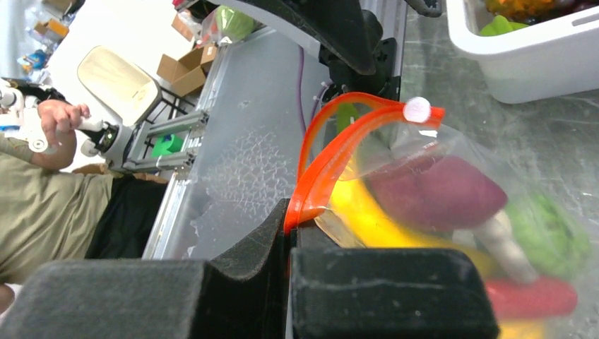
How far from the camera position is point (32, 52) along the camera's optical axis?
2169mm

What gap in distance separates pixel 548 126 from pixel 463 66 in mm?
145

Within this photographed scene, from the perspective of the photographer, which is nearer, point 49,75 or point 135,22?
point 49,75

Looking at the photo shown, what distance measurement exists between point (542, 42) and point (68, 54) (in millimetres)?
2862

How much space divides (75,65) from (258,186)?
8.022ft

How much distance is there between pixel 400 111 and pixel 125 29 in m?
2.998

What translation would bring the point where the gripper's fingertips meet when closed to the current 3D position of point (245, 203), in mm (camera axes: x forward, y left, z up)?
(438, 108, -50)

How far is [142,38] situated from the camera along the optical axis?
8.551 ft

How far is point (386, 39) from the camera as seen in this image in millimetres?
539

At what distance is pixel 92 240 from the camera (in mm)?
881

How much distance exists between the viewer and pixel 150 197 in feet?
3.126

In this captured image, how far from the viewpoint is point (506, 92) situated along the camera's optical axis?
0.355m

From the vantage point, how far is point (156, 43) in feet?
8.881

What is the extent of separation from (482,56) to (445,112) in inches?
6.32

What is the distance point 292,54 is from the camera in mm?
696

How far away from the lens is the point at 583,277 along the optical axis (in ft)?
0.880

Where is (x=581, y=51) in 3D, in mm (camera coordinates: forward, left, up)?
(270, -246, 103)

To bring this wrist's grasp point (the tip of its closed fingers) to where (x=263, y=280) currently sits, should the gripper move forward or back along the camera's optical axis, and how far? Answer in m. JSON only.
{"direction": "back", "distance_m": 0.093}

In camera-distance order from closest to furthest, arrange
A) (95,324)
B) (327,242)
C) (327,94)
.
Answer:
(95,324) < (327,242) < (327,94)

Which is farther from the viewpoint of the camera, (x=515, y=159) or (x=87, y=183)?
(x=87, y=183)

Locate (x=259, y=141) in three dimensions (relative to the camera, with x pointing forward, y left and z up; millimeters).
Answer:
(639, 95, 55)

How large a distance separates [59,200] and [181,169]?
1.452 feet

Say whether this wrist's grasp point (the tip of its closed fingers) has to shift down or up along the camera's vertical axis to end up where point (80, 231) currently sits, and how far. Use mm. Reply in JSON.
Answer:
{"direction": "down", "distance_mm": 166}

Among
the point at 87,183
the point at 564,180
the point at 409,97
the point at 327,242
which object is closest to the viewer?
the point at 327,242

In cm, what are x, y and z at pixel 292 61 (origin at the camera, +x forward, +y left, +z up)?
(68.4, 2.7, 23.7)

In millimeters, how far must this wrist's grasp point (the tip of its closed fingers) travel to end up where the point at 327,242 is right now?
61
